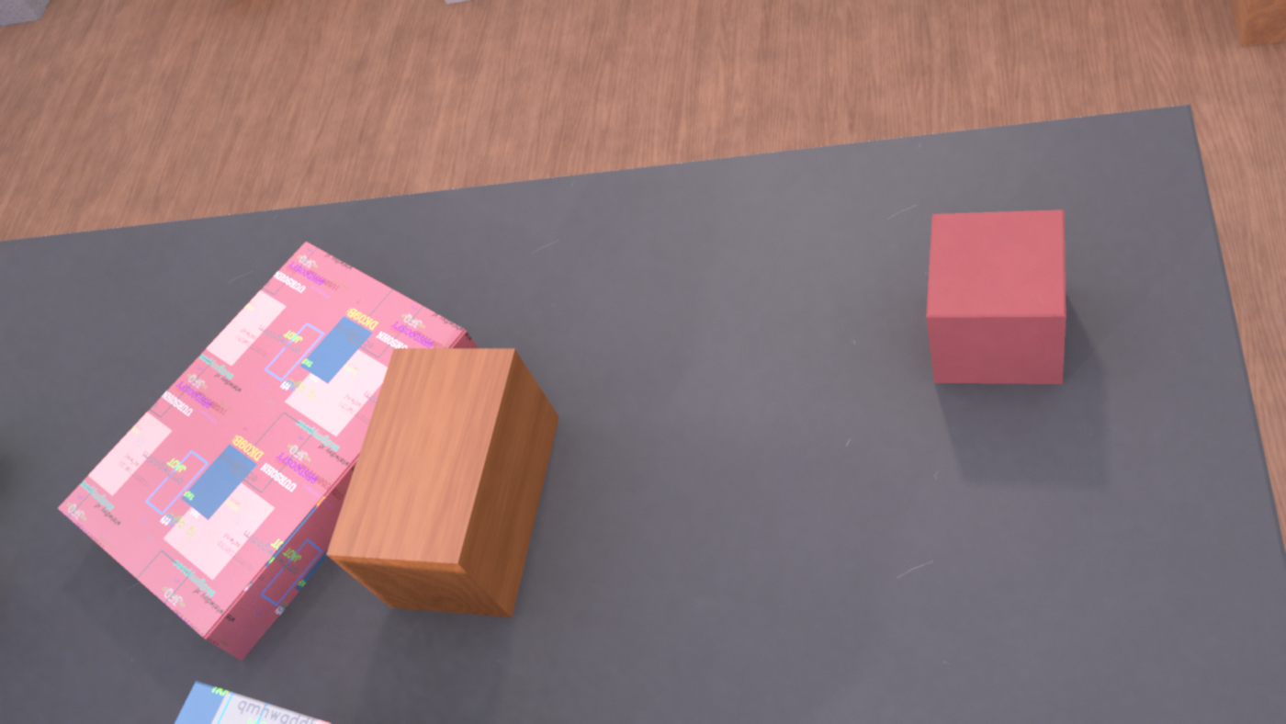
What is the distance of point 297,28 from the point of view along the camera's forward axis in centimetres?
207.7

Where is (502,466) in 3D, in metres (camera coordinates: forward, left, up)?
(0.486, 0.058, -0.043)

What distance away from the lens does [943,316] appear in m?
0.46

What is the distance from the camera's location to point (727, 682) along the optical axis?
0.46 metres

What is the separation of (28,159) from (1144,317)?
207.9 cm

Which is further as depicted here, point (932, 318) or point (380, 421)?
point (380, 421)

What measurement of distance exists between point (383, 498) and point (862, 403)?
0.673 ft

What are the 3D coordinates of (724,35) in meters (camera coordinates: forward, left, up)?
(1.777, -0.123, 0.493)

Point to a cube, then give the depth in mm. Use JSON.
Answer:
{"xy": [998, 297], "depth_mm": 456}

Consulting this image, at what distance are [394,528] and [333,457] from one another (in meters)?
0.08

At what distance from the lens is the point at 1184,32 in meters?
1.55

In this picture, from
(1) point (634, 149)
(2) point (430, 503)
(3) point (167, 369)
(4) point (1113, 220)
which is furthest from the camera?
(1) point (634, 149)

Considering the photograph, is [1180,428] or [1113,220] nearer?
[1180,428]

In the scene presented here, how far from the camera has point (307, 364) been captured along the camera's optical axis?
563mm

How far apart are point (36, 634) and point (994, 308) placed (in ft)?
1.51

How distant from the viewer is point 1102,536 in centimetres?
44.8

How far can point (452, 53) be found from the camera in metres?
1.93

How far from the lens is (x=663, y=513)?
0.50m
